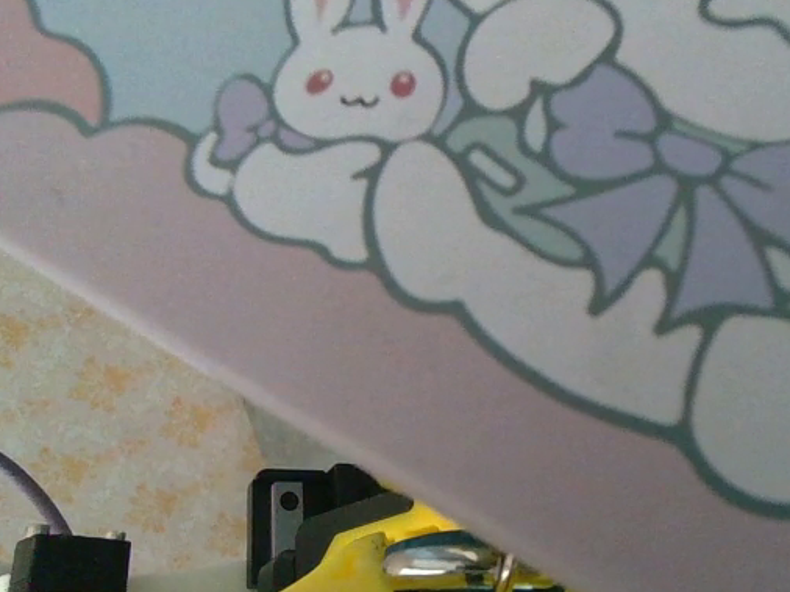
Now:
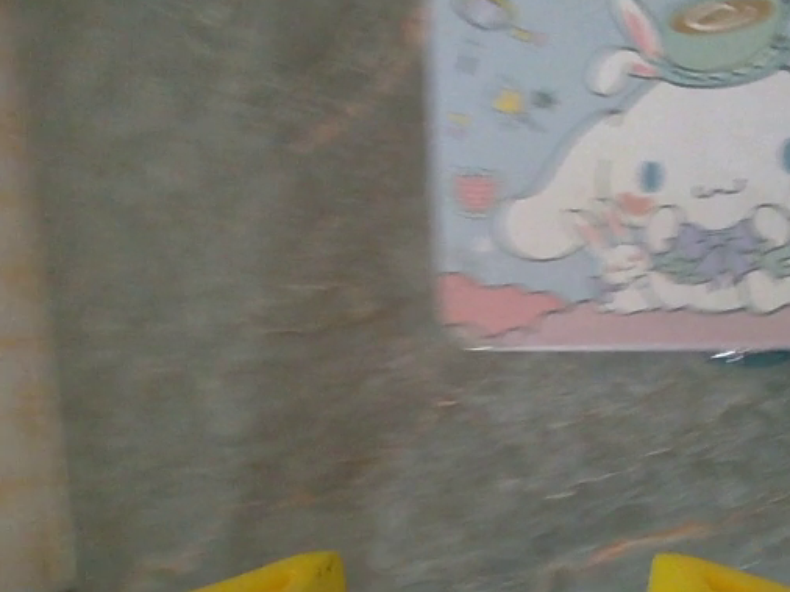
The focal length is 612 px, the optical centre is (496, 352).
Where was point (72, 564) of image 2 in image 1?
hidden
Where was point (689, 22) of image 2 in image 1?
out of view
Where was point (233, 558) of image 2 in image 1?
hidden
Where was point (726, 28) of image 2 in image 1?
out of view
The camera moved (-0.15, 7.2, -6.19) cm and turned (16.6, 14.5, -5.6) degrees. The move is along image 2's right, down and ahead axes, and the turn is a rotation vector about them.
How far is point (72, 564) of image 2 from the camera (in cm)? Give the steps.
Match in image 1: hidden, so can't triangulate
Estimated depth: about 54.1 cm
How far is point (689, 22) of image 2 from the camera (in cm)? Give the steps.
Match in image 1: out of view, so can't triangulate
Estimated depth: about 15.4 cm
